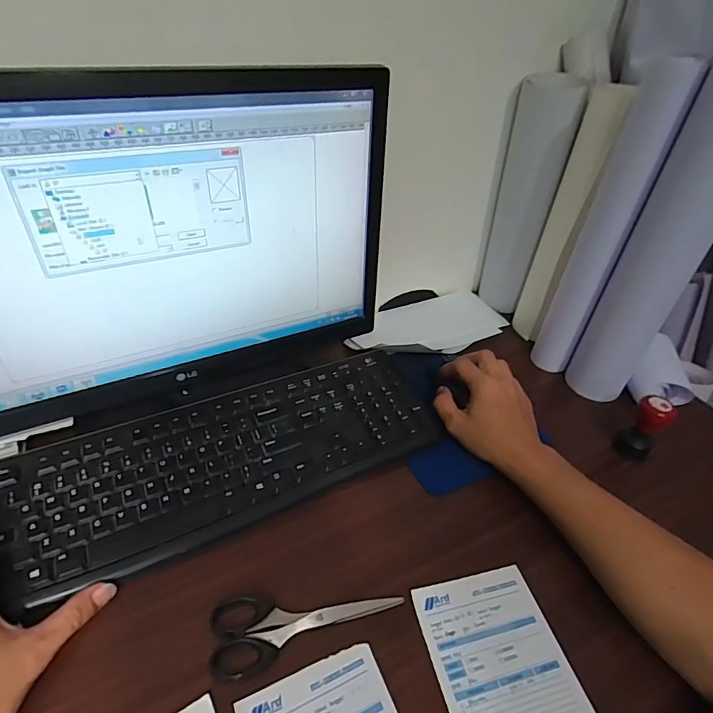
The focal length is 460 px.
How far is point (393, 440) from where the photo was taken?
1.622 feet

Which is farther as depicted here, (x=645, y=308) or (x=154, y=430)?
(x=645, y=308)

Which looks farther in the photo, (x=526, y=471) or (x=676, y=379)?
(x=676, y=379)

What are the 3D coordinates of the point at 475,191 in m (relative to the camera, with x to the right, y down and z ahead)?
(0.176, -0.243, 0.677)

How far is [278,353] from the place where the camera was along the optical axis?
602mm

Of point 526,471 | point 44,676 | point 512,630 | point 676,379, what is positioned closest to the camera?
point 44,676

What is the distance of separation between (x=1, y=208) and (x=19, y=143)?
47mm

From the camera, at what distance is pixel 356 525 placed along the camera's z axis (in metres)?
0.43

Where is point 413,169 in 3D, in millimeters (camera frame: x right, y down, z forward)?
(91, -298, 731)

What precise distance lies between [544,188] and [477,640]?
0.53 meters

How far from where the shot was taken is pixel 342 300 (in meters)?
0.51

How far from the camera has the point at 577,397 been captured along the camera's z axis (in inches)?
24.03

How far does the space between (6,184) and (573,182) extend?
1.890ft

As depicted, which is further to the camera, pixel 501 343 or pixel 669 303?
pixel 501 343

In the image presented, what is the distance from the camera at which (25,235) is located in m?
0.33

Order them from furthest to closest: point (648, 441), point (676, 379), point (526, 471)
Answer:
1. point (676, 379)
2. point (648, 441)
3. point (526, 471)

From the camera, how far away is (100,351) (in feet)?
1.34

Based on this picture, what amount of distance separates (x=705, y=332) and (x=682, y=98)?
1.678 feet

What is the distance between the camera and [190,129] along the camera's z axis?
347 mm

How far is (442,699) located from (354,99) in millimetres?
481

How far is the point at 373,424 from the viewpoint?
20.07 inches

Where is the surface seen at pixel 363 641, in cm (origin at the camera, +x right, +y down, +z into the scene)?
(0.5, 22.6, 36.2)

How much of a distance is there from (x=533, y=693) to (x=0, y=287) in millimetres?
505
